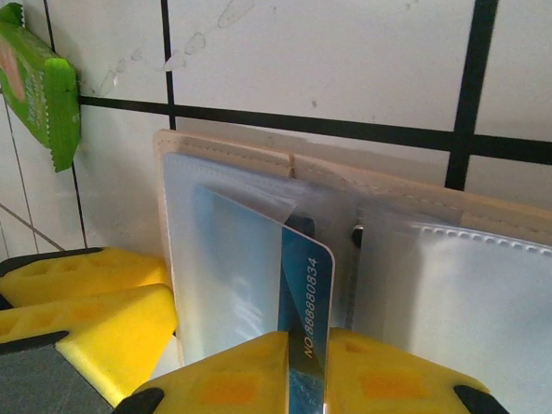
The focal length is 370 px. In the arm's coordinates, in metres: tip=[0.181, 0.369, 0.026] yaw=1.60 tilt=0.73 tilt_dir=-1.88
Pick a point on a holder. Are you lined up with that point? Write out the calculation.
Holder: at (391, 184)
Where the gripper would land if it went straight down: (305, 349)
Offset right in the picture ≈ 0.015 m
Offset up in the picture ≈ 0.042 m
Picture right, in the arm's axes = (cos(yaw), sin(yaw)) = (cos(1.60), sin(1.60)) = (-0.029, 1.000)
Picture up, in the arm's axes = (-sin(yaw), cos(yaw)) = (-1.000, -0.029)
Move = offset right · picture right + offset up · picture up = 0.015 · (-0.029, 1.000) + 0.042 · (-1.000, -0.029) = (-0.042, 0.014) m
Goal = tip + move = (0.181, 0.369) + (-0.042, 0.014) = (0.139, 0.383) m
Length of the move = √((-0.042)² + 0.014²) = 0.044 m
Lined up (within 0.02 m)? 0.044 ≥ 0.02, so no
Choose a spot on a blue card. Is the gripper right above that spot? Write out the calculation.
Blue card: at (312, 295)
Where the gripper would land if it went straight down: (305, 349)
Offset right in the picture ≈ 0.006 m
Offset up in the picture ≈ 0.019 m
Picture right, in the arm's axes = (cos(yaw), sin(yaw)) = (cos(1.60), sin(1.60)) = (-0.029, 1.000)
Picture up, in the arm's axes = (-sin(yaw), cos(yaw)) = (-1.000, -0.029)
Move = offset right · picture right + offset up · picture up = 0.006 · (-0.029, 1.000) + 0.019 · (-1.000, -0.029) = (-0.019, 0.005) m
Goal = tip + move = (0.181, 0.369) + (-0.019, 0.005) = (0.162, 0.374) m
Length of the move = √((-0.019)² + 0.005²) = 0.01965 m
Lined up (within 0.02 m)? 0.01965 < 0.02, so yes
